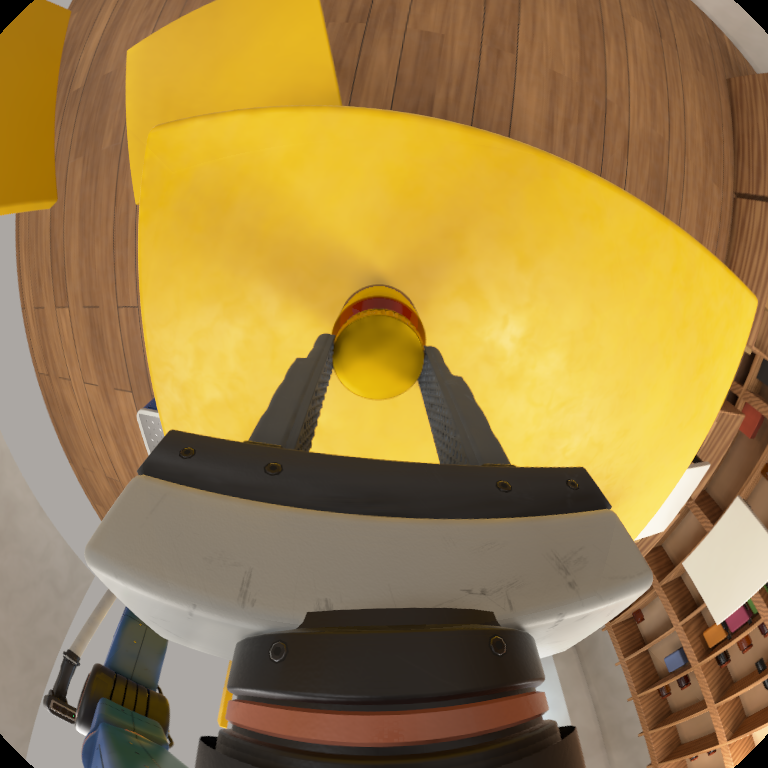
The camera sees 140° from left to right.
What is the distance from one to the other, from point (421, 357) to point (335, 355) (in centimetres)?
5.3

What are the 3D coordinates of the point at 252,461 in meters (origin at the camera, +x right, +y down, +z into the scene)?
(-0.032, 0.019, 0.071)

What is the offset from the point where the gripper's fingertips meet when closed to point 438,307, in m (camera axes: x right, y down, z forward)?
(0.057, -0.055, 0.084)

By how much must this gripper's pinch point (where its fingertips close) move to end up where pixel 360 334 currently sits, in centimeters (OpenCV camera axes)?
(-1.0, -1.1, -2.3)

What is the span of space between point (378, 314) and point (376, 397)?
55 millimetres

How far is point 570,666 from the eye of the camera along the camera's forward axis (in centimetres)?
206.1

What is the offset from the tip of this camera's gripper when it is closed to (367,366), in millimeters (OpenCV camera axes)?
(-6, 7, -14)

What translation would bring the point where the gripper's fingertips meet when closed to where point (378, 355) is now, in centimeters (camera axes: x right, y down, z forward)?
(0.1, 0.1, -1.7)

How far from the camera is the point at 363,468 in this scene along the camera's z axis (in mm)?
76

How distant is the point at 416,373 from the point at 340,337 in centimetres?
5.2

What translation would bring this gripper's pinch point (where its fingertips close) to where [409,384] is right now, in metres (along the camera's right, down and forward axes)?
(0.021, 0.019, -0.008)

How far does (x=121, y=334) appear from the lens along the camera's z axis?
0.998 meters

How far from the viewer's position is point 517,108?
68.5 cm

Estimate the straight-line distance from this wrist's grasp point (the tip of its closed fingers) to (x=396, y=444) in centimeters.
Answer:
18.1

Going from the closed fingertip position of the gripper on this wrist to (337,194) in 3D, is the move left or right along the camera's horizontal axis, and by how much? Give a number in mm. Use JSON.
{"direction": "left", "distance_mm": 37}

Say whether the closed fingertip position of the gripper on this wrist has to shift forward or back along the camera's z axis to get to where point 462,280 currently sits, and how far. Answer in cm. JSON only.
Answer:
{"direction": "forward", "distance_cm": 7.2}

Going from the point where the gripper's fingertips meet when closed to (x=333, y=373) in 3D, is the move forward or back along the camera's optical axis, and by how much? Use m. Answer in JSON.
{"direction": "forward", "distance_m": 0.113}

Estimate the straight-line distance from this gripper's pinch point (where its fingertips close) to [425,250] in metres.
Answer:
0.127

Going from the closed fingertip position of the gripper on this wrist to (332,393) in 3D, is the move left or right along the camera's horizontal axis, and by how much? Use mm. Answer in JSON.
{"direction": "left", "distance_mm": 50}

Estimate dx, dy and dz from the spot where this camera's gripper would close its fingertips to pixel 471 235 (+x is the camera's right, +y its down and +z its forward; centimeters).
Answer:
(8.5, -11.9, 5.3)
